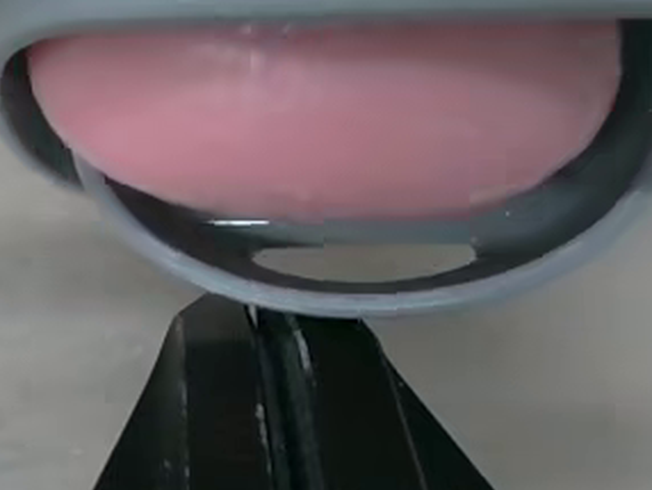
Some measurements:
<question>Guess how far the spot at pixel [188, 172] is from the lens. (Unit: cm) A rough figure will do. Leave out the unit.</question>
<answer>7</answer>
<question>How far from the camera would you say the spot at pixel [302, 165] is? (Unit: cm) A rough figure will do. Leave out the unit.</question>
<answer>7</answer>
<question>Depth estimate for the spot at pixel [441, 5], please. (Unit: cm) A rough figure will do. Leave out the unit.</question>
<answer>6</answer>
